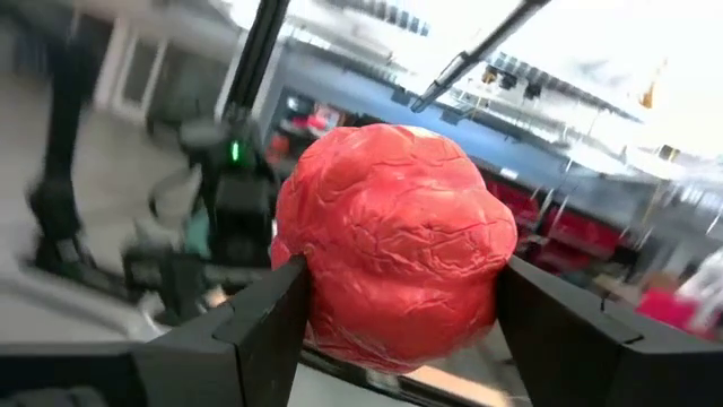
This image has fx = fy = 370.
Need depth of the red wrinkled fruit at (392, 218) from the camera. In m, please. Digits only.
0.093
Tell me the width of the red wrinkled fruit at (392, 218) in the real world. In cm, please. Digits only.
6.6
